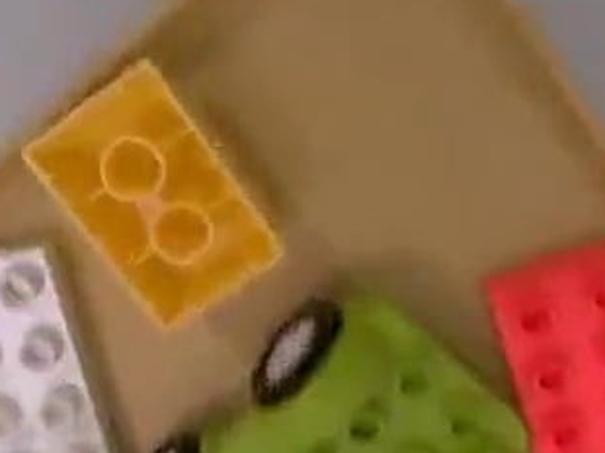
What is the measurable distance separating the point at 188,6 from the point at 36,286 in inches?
2.93

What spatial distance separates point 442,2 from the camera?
0.174 metres

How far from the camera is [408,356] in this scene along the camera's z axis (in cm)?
17.6

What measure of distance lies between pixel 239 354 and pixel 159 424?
2.9 centimetres

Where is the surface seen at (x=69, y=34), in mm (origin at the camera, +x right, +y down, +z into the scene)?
(-53, -44, 172)

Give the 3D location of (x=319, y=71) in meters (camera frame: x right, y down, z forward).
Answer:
(0.003, -0.035, 0.176)

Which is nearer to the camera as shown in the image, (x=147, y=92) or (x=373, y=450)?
(x=147, y=92)

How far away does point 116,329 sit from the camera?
19.0cm

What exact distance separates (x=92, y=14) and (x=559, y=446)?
154 mm

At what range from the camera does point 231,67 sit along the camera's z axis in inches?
6.87

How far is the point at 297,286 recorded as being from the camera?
0.191 m

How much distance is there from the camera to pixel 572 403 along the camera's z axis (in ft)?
0.627

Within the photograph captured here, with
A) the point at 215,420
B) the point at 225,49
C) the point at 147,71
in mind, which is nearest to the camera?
the point at 147,71

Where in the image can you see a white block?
[22, 393]

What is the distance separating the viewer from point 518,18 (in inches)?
6.75

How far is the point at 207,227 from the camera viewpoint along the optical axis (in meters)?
0.163

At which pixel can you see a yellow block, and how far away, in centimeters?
[155, 196], 15.9 centimeters

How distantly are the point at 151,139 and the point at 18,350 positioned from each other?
0.219ft
